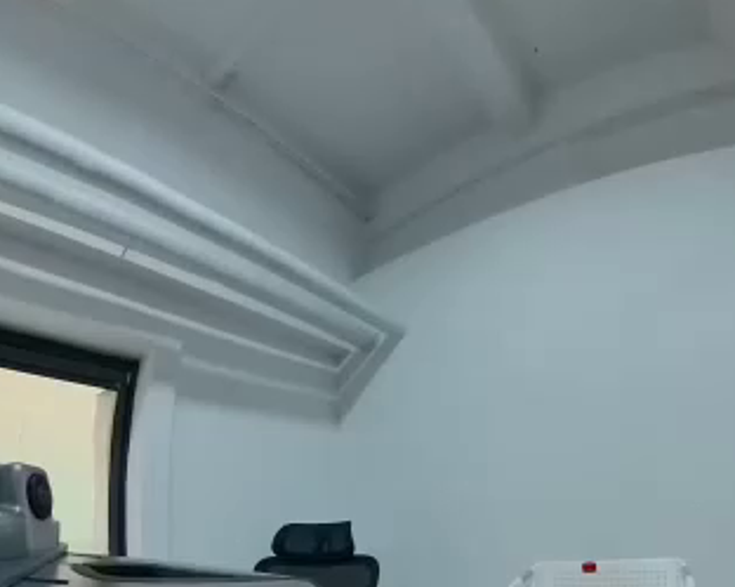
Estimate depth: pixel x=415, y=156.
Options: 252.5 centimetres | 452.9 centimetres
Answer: 252.5 centimetres
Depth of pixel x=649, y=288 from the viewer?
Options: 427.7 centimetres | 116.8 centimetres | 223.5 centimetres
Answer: 116.8 centimetres
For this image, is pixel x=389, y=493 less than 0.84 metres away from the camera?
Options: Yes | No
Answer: No
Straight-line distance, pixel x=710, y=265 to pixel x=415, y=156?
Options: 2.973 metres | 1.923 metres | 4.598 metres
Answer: 1.923 metres
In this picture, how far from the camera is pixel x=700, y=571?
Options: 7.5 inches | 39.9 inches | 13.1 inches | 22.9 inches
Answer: 22.9 inches
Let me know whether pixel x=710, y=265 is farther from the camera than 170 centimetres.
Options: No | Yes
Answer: No
